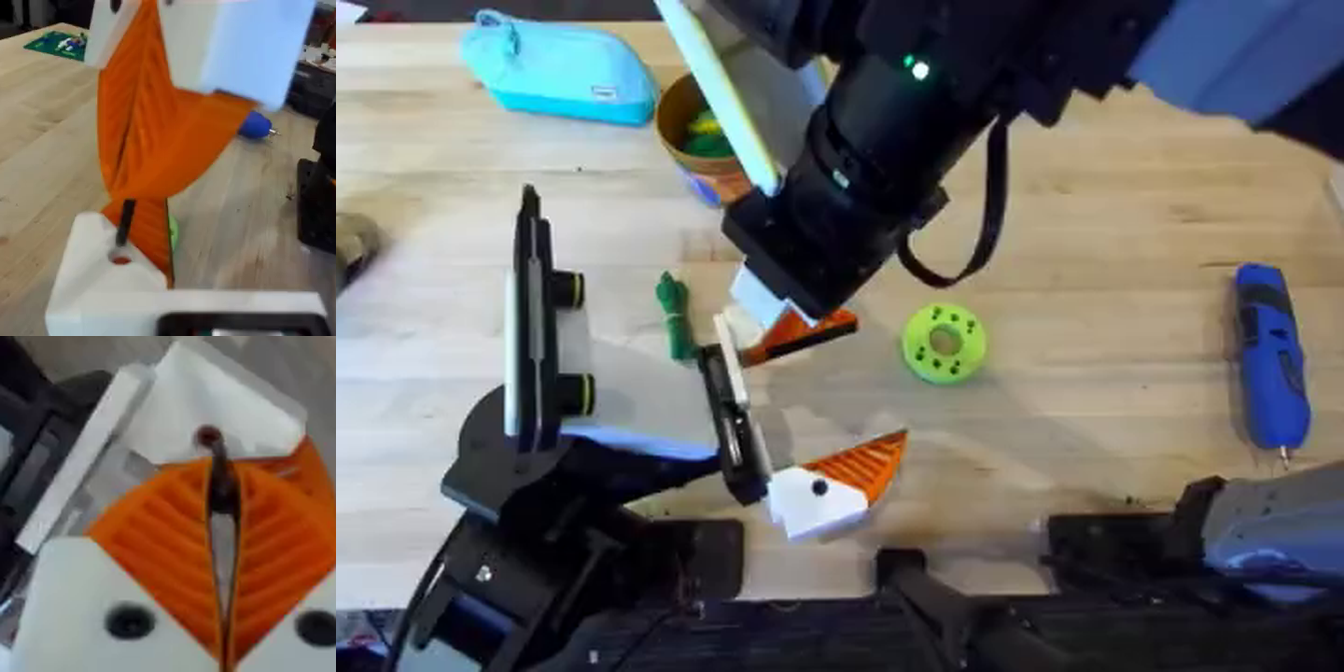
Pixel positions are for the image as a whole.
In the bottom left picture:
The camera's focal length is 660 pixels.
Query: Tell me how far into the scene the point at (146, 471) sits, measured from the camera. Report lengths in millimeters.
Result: Roughly 228 mm.
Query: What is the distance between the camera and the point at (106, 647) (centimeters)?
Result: Roughly 13.6 cm.
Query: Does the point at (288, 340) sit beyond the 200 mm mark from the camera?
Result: Yes.
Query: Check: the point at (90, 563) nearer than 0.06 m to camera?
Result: No.
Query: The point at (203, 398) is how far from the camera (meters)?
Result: Roughly 0.213 m.
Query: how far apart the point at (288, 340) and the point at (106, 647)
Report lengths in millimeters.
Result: Roughly 274 mm.
